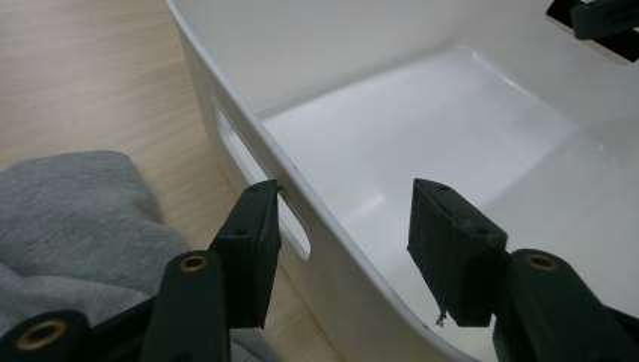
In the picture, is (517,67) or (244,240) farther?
(517,67)

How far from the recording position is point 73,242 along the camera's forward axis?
141 mm

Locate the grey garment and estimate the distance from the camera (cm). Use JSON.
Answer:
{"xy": [67, 219], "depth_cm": 14.2}

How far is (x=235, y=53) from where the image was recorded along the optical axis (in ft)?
0.627

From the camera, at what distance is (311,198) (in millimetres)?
82

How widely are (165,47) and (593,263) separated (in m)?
0.340

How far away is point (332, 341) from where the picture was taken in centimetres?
15.1

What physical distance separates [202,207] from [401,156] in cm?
13.5

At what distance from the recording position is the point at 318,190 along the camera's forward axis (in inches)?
7.97

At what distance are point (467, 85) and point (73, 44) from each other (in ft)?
1.053

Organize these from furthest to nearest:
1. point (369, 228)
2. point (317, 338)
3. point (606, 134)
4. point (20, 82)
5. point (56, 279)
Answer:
point (606, 134)
point (20, 82)
point (369, 228)
point (317, 338)
point (56, 279)

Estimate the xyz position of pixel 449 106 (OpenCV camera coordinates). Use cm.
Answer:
(10.6, -6.1, 26.6)

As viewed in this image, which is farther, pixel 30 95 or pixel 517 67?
pixel 517 67

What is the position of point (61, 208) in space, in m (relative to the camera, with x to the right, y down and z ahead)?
(-0.114, 0.012, 0.143)

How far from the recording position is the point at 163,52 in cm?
25.7

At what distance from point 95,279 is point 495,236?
6.07 inches

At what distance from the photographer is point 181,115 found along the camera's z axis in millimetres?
221

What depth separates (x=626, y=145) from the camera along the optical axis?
25.5cm
